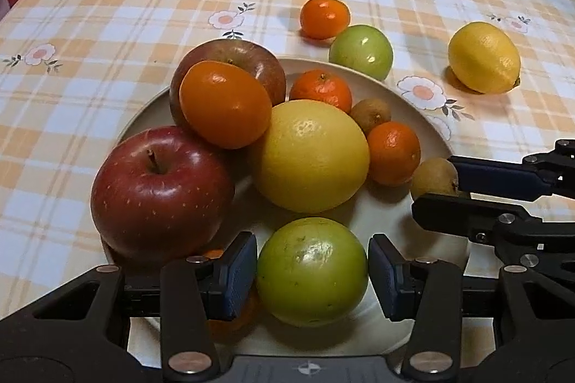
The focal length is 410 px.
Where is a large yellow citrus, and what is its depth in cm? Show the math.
Pixel: (308, 163)
Edge pixels: (282, 207), (339, 109)
Size in pixels = √((339 - 282)² + (207 - 109)²) = 113 px
Real size ≈ 5.4 cm
Distance from the camera = focal length · real size / size in pixels = 410 · 5.4 / 113 = 19.6 cm
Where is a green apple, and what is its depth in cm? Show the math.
Pixel: (360, 47)
Edge pixels: (335, 38), (392, 59)
Size in pixels = √((392 - 335)² + (59 - 38)²) = 61 px
Real size ≈ 4.3 cm
Distance from the camera = focal length · real size / size in pixels = 410 · 4.3 / 61 = 28.9 cm
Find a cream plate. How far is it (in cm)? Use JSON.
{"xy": [378, 210], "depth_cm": 22.7}
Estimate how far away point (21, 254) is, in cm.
18.0
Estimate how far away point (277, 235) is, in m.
0.155
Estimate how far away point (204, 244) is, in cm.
17.1
